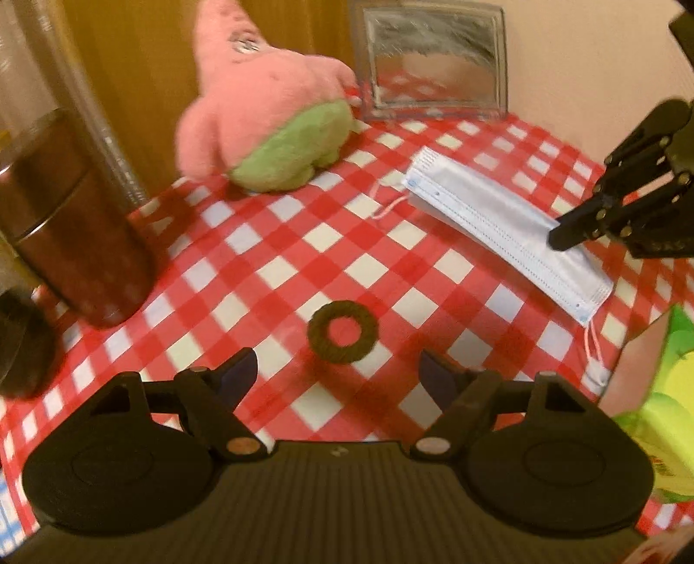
the mask at (490, 212) camera range:
19.8 centimeters
the spot at pixel (237, 441) depth (from camera):
6.1 centimeters
depth reading for the spot at pixel (403, 299):
25.3 centimeters
